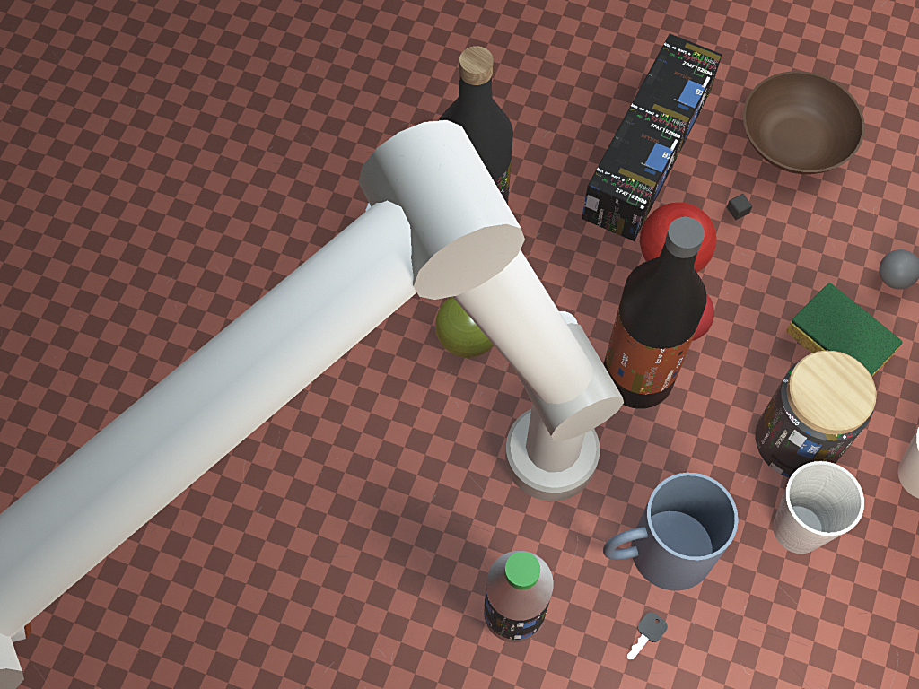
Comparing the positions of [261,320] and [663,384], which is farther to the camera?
[663,384]

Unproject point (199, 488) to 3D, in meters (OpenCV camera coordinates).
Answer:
(-0.261, 0.145, 1.283)

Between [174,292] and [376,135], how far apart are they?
11.53 inches

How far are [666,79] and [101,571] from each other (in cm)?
79.0

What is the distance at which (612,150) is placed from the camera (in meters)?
1.369

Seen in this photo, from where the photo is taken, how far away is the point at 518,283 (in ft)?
2.730

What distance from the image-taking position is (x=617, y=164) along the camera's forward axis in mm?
1361

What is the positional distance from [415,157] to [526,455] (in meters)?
0.588

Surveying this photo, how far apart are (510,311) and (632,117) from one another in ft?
1.963

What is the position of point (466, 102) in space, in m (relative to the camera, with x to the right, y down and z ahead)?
(0.006, -0.222, 1.173)

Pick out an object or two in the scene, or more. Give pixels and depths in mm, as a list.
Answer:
- mug (683,527): 1265 mm
- bottle (658,318): 1143 mm

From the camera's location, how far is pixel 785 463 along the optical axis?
1259 mm

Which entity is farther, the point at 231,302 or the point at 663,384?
the point at 231,302

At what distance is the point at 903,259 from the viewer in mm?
1348

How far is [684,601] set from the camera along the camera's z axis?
123.8 cm

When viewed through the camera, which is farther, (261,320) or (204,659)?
(204,659)

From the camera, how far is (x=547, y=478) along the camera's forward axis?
49.30 inches

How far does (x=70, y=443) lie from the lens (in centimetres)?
130.2
